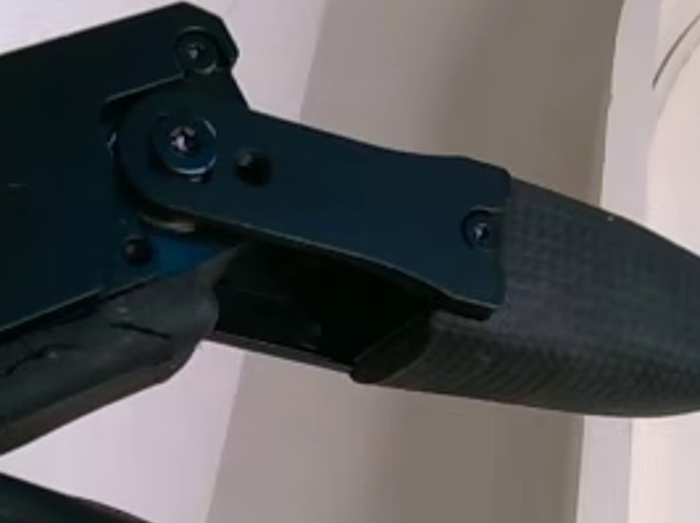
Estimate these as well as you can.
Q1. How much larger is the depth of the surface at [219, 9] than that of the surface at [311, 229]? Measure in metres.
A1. 0.513 metres

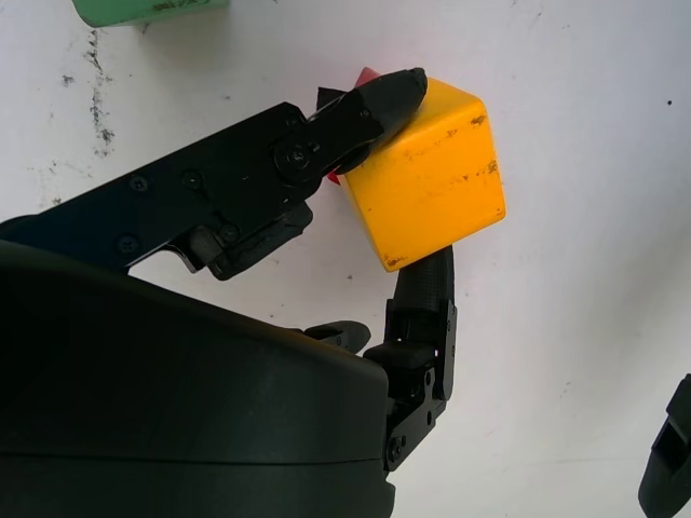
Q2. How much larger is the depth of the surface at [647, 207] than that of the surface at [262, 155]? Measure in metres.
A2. 0.193 metres

